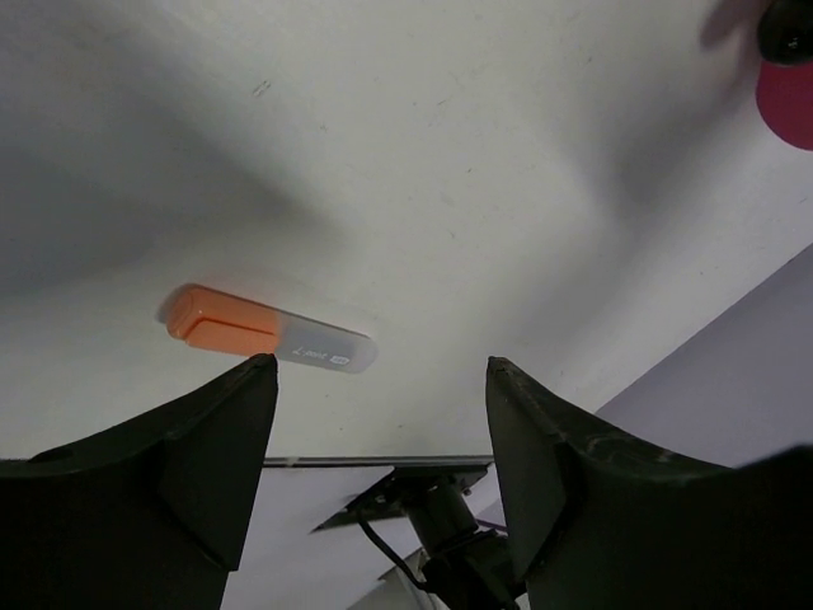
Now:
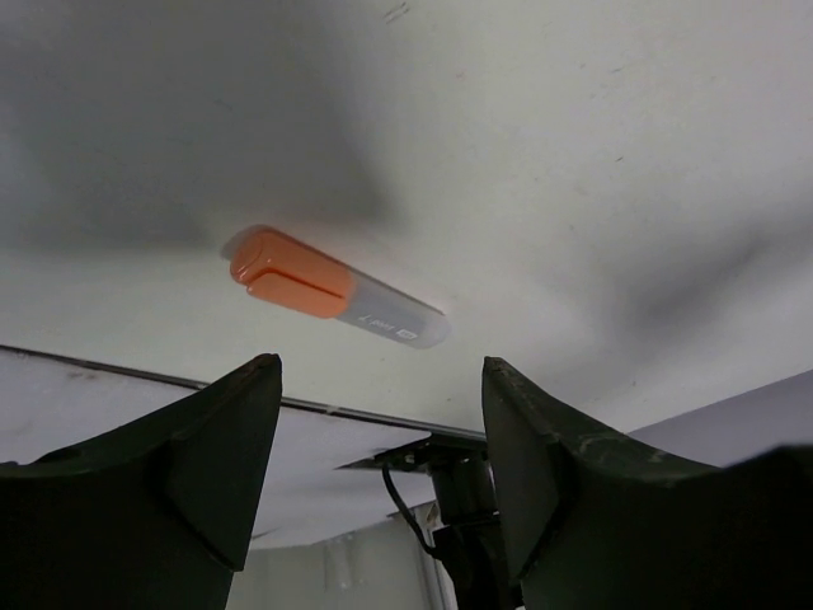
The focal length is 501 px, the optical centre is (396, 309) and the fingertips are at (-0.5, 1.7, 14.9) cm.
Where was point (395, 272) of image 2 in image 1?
[316, 306]
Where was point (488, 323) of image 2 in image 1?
[411, 339]
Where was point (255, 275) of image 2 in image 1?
[190, 327]
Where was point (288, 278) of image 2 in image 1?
[221, 324]
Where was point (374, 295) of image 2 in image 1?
[301, 328]
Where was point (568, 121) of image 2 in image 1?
[418, 147]
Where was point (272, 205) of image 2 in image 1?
[193, 264]
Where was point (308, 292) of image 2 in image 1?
[241, 334]
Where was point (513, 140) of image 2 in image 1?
[380, 170]
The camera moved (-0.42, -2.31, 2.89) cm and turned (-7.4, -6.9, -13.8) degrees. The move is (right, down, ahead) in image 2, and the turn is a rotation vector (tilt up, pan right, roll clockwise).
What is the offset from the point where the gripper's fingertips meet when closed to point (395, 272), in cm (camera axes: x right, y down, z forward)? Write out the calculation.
Match in image 1: (316, 306)
Lens distortion: small
With the camera's turn undone = (316, 306) rotated by (7.4, 6.9, 13.8) degrees = (387, 230)
Shift in y = 230 - 272 = -42 px
Pixels from centre = 230 - 309 = -79 px
Depth = (focal length * move down - pixels from centre * move ahead) / shift = (501 * (-2.31) - (-79) * 2.89) / (-42) = (-1157.31 - (-228.31)) / (-42) = -929 / (-42) = 22.1 cm
Right of the camera = (x - centre x) * depth / focal length = (395 - 396) * 22.1 / 501 = 0.0 cm
Down from the camera = (y - centre y) * depth / focal length = (272 - 309) * 22.1 / 501 = -1.6 cm
From the fingertips = (right, down, depth) - fingertips = (0.0, -1.6, 22.1) - (-0.5, 1.7, 14.9) = (0.5, -3.3, 7.2) cm
Between the fingers? no
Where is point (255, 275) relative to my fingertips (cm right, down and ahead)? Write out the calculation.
Match in image 1: (190, 327)
Lens distortion: small
With the camera's turn undone = (190, 327) rotated by (7.4, 6.9, 13.8) degrees = (265, 222)
Shift in y = 222 - 275 = -53 px
Pixels from centre = 222 - 309 = -87 px
Depth = (focal length * move down - pixels from centre * move ahead) / shift = (501 * (-2.31) - (-87) * 2.89) / (-53) = (-1157.31 - (-251.43)) / (-53) = -905.88 / (-53) = 17.1 cm
Right of the camera = (x - centre x) * depth / focal length = (255 - 396) * 17.1 / 501 = -4.8 cm
Down from the camera = (y - centre y) * depth / focal length = (275 - 309) * 17.1 / 501 = -1.2 cm
From the fingertips = (right, down, depth) - fingertips = (-4.8, -1.2, 17.1) - (-0.5, 1.7, 14.9) = (-4.3, -2.9, 2.2) cm
Between the fingers? no
